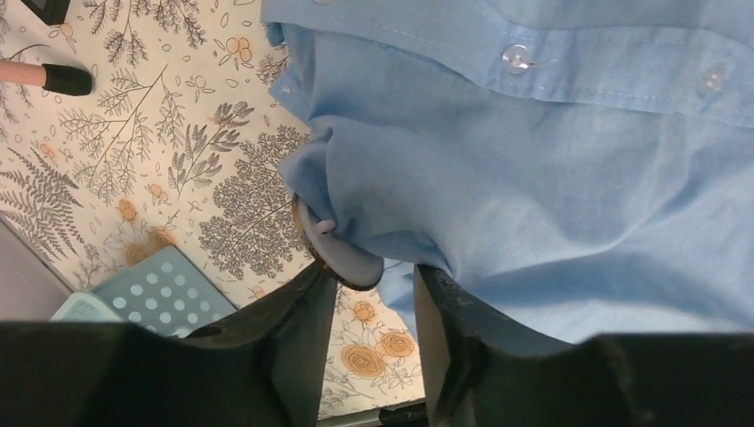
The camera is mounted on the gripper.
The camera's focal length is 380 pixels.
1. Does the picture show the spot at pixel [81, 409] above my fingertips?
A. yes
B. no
B
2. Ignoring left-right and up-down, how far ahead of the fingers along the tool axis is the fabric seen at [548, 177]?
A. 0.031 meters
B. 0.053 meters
A
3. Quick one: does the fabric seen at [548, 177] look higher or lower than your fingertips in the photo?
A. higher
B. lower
A
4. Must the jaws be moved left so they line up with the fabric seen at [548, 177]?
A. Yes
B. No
B
